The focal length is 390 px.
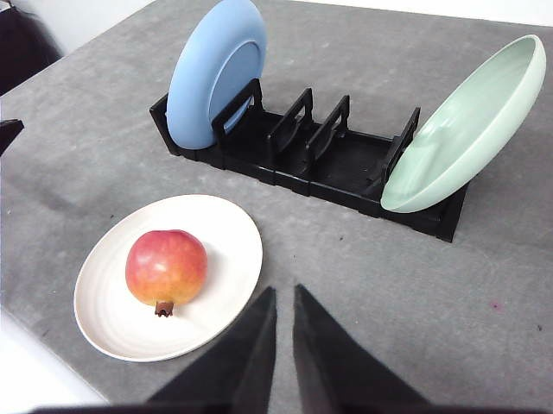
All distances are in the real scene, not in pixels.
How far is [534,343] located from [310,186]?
0.879ft

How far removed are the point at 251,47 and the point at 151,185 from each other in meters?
0.23

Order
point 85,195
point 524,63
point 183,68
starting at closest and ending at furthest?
1. point 524,63
2. point 183,68
3. point 85,195

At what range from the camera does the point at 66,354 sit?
39.3 centimetres

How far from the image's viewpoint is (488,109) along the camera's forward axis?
396 mm

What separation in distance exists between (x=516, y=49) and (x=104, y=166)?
537 mm

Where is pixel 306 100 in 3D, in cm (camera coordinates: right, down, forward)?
(2.9, -13.6, 50.3)

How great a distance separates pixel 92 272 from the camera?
0.43 meters

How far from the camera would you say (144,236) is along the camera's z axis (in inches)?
15.43

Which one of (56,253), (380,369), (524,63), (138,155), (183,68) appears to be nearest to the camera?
(380,369)

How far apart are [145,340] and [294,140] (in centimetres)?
30.8

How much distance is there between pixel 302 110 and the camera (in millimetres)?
592

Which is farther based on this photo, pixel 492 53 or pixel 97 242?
pixel 492 53

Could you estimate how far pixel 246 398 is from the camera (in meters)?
0.07

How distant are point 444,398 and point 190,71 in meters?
0.39

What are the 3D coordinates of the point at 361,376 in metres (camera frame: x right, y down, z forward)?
(0.013, 0.029, 0.066)

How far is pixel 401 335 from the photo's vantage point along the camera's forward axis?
0.35 m

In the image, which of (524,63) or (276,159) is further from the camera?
(276,159)

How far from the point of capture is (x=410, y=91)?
587 mm

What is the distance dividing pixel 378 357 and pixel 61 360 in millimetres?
308

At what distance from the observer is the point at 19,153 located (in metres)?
0.64

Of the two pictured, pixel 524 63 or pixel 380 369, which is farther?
pixel 524 63

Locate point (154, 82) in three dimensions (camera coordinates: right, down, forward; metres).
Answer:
(-0.241, -0.230, 0.727)
